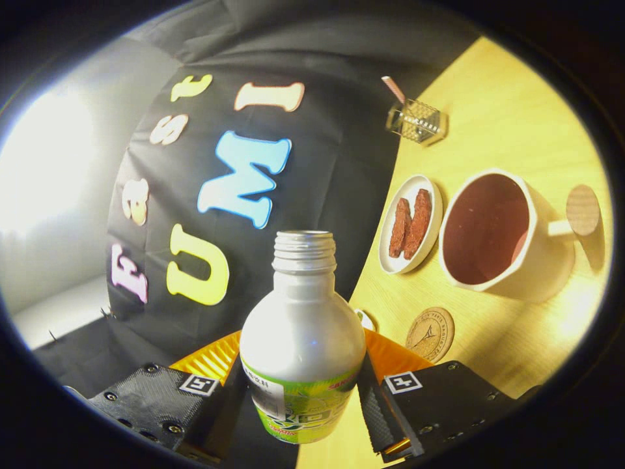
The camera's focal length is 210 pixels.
**Compute the depth of the spot at pixel x=335, y=213 in camera coordinates. I need it in inches. Use a full sentence.**
From the viewpoint of this photo, the spot at pixel x=335, y=213 is 25.4 in away.

**Report the depth value at the spot at pixel x=133, y=195. I need it in inches. Use a full sentence.**
In this image, the depth of the spot at pixel x=133, y=195 is roughly 27.4 in.

**I'm trying to tell which is farther from the camera, the spot at pixel x=282, y=337 or the spot at pixel x=331, y=188. Use a full sentence.**
Between the spot at pixel x=282, y=337 and the spot at pixel x=331, y=188, the object deeper in the scene is the spot at pixel x=331, y=188.

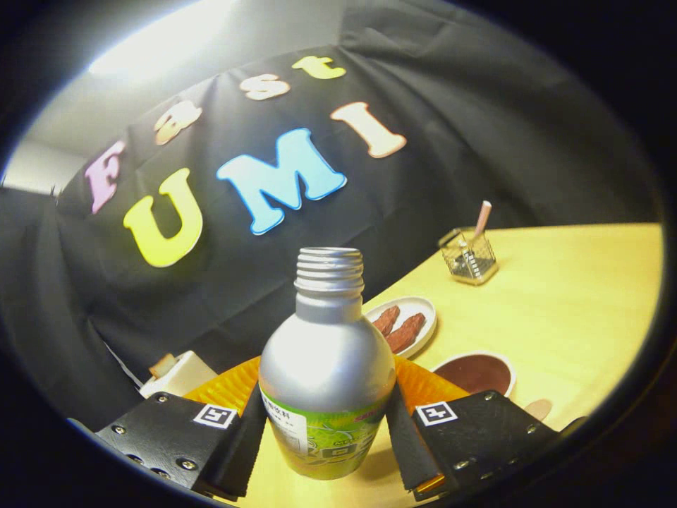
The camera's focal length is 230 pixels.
**Compute the depth of the spot at pixel x=469, y=248 in camera coordinates. I need it in inches. Use a full sentence.**
From the viewpoint of this photo, the spot at pixel x=469, y=248 is 15.9 in away.

**Report the depth value at the spot at pixel x=449, y=326. I need it in inches. Use a full sentence.**
In this image, the depth of the spot at pixel x=449, y=326 is roughly 13.2 in.

